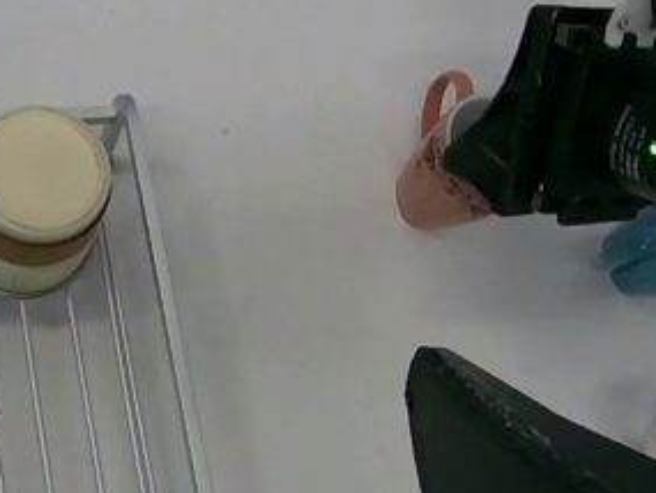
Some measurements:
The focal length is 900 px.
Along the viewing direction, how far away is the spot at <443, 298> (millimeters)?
612 millimeters
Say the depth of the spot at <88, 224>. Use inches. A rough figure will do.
16 inches
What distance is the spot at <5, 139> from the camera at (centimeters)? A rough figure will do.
39 centimeters
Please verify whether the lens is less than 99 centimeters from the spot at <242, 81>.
yes
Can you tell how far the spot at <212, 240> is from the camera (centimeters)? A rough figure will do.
56 centimeters
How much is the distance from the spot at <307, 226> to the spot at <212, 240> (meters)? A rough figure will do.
0.07 meters
